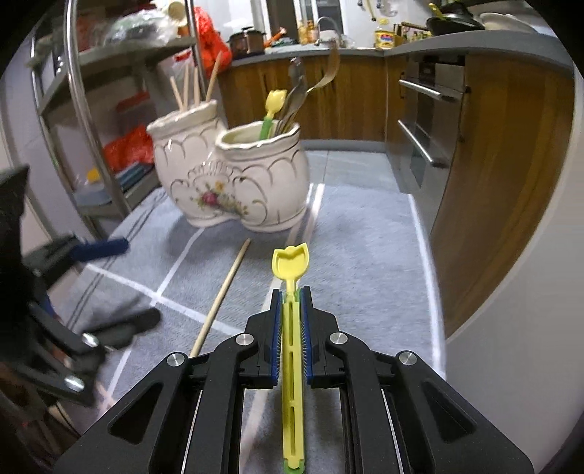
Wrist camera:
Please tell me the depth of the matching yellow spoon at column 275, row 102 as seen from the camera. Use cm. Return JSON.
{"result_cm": 19.4}
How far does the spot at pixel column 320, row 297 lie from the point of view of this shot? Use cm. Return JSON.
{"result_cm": 17.2}
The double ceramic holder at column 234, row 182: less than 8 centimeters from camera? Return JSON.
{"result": false}
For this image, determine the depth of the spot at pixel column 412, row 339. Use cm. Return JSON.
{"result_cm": 13.4}
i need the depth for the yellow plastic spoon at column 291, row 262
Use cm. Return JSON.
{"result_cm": 14.3}
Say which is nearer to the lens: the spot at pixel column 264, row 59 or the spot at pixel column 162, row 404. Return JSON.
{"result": "spot at pixel column 162, row 404"}
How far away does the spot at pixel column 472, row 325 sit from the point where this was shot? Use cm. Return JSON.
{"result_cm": 22.2}
